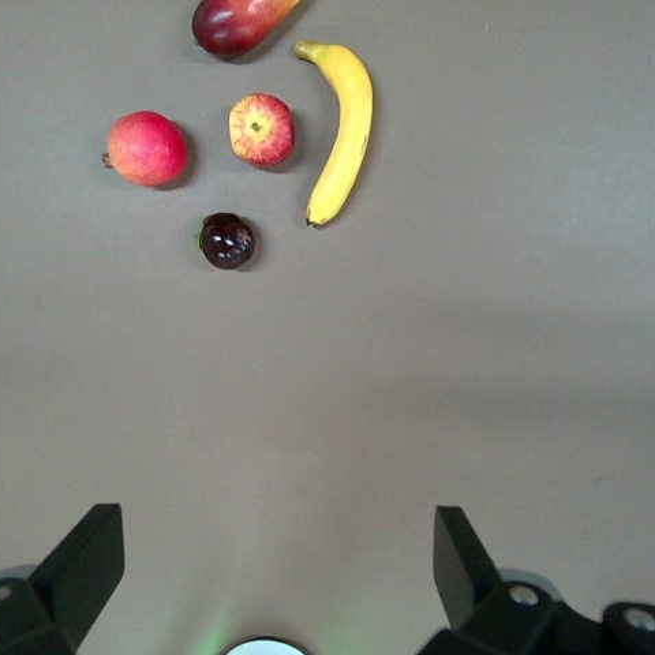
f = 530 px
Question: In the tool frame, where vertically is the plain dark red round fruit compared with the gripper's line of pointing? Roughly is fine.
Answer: Up: 13 cm.

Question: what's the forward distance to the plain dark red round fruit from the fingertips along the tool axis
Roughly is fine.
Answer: Around 41 cm.

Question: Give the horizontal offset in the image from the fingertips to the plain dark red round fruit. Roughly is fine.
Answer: Left: 8 cm.

